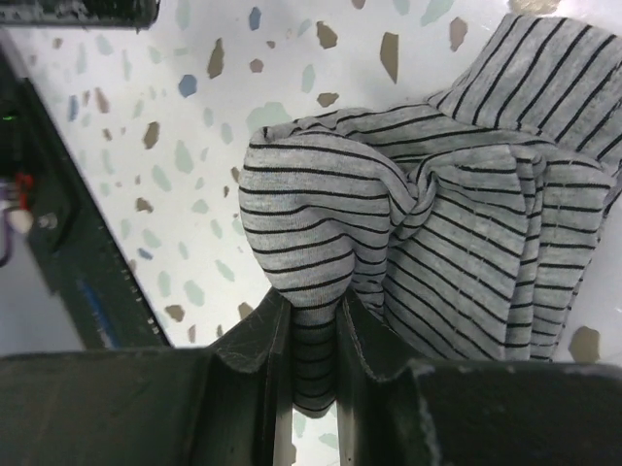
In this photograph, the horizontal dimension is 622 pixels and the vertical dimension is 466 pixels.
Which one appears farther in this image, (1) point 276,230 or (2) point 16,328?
(2) point 16,328

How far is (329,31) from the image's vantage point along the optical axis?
154 mm

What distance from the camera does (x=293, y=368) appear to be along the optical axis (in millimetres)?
120

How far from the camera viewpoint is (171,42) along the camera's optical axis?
0.209 meters

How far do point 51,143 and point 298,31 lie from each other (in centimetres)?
25.3

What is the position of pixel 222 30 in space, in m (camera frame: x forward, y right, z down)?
(0.186, -0.048, -0.103)

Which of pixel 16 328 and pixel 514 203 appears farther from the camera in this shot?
pixel 16 328

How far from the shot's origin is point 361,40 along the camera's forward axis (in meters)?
0.147

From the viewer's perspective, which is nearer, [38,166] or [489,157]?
[489,157]

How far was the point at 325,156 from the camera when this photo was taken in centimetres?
10.4

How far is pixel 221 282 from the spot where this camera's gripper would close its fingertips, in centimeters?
8.8

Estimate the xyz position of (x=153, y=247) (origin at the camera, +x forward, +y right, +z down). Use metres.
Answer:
(0.252, -0.110, 0.005)

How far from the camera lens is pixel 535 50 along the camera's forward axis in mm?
105

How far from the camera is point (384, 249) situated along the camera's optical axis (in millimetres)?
123

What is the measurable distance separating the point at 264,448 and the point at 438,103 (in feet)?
0.356

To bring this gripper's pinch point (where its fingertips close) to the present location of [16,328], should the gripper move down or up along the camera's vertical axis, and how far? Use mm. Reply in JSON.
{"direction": "down", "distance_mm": 83}

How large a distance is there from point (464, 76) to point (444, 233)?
5.1 centimetres

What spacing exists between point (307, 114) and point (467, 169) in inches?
3.23

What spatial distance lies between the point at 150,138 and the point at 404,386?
0.776 feet

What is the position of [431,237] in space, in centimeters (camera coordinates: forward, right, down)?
(12.3, 3.6, -0.1)

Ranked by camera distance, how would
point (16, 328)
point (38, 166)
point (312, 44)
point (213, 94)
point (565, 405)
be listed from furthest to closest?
point (16, 328) → point (38, 166) → point (213, 94) → point (312, 44) → point (565, 405)

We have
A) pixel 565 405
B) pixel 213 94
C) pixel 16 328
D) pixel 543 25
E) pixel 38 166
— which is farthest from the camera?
pixel 16 328

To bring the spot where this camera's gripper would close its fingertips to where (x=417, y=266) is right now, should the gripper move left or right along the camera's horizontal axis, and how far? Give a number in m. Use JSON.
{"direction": "right", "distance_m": 0.034}

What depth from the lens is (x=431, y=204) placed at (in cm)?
12.2

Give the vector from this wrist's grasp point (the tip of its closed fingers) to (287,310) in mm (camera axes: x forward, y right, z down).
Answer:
(-42, -7, 2)

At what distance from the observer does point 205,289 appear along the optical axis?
0.748 feet

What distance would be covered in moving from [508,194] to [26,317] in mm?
474
